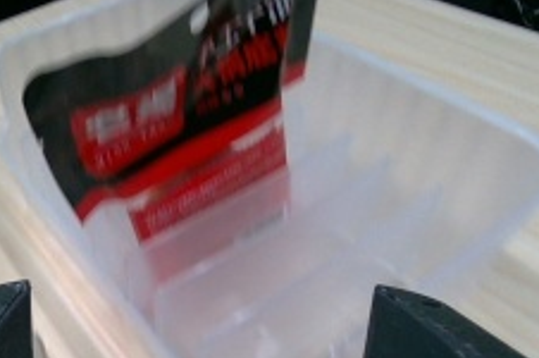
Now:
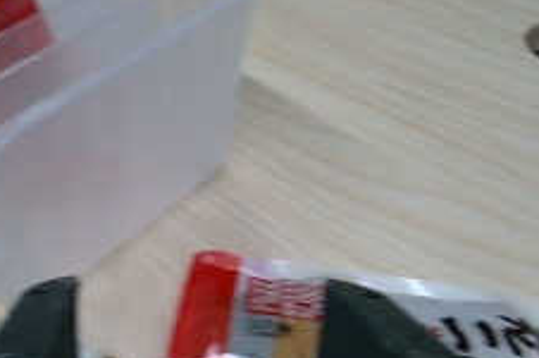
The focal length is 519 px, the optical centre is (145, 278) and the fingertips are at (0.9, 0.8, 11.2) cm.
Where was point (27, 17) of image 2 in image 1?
[274, 171]
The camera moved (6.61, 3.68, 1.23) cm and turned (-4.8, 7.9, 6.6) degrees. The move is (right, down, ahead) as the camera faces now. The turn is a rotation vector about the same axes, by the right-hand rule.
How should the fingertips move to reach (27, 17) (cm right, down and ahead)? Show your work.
In image 1: (274, 171)
Lens distortion: small
With the camera's turn undone = (274, 171) rotated by (4.8, -7.9, -6.6) degrees = (187, 118)
Parallax in x = 187 - 27 = 160 px
Pixels from centre = 187 - 145 = 42 px
Depth = (focal length · move right - pixels from centre · move ahead) / parallax = (519 · 6.61 - 42 · 1.23) / 160 = (3430.59 - 51.66) / 160 = 3378.93 / 160 = 21.1 cm
Right of the camera = (x - centre x) · depth / focal length = (27 - 145) · 21.1 / 519 = -4.8 cm
Down from the camera = (y - centre y) · depth / focal length = (17 - 278) · 21.1 / 519 = -10.6 cm
Offset = (right, down, depth) - fingertips = (-4.8, -10.6, 21.1) - (0.9, 0.8, 11.2) = (-5.7, -11.4, 9.9) cm
Would closing now pinch that exact spot? no
